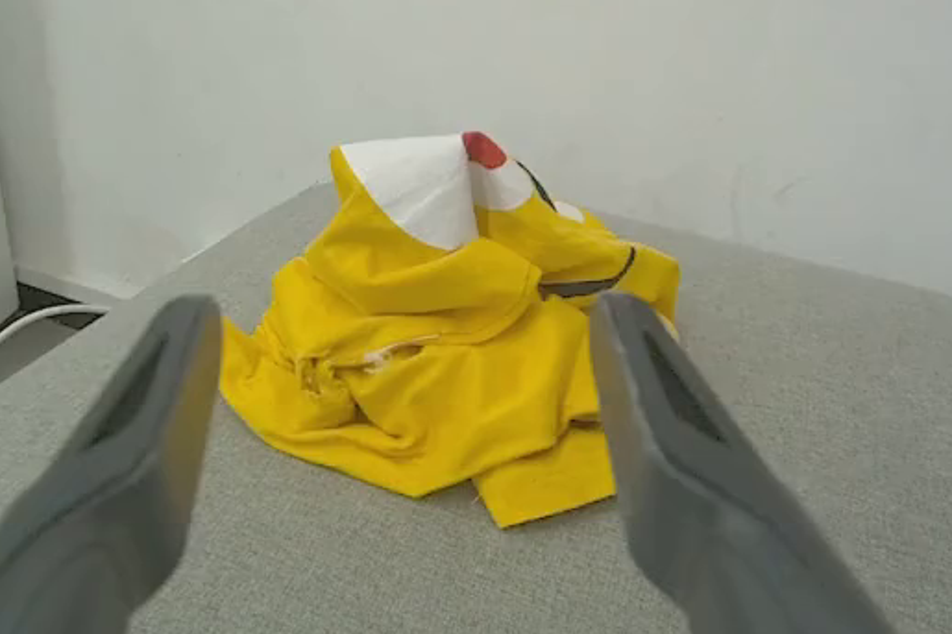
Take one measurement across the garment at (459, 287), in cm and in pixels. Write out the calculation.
True span ≈ 13.5 cm
Opposite edges: (392, 488), (504, 153)
Span in the image = √((504 − 392)² + (488 − 153)²) = 353 px
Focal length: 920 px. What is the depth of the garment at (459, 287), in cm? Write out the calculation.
Distance from the camera = focal length × true span ÷ span in the image = 920 × 13.5 ÷ 353 = 35.2 cm
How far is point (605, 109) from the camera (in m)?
0.757
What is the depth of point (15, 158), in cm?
108.1
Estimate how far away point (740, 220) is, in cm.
74.2
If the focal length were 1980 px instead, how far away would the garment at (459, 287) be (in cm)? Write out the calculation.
Distance from the camera = focal length × true span ÷ span in the image = 1980 × 13.5 ÷ 353 = 75.7 cm
